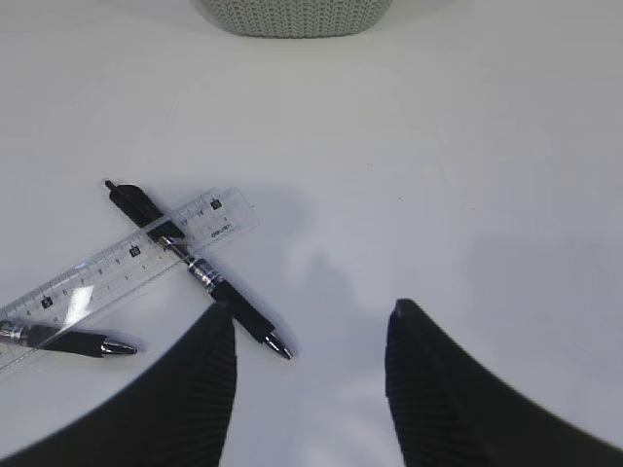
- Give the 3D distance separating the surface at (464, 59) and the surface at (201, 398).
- ~294 millimeters
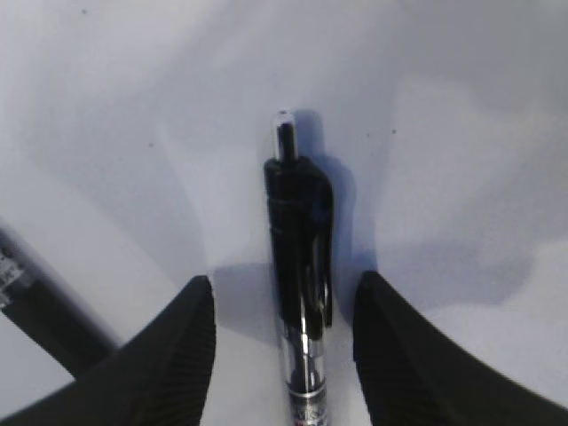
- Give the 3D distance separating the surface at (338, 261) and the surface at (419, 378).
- ~45 millimeters
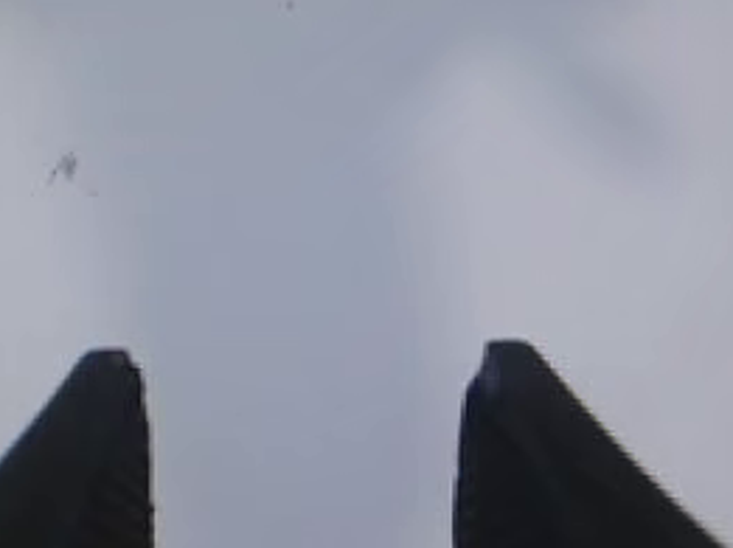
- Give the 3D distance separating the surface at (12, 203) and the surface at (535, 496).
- ~243 millimeters
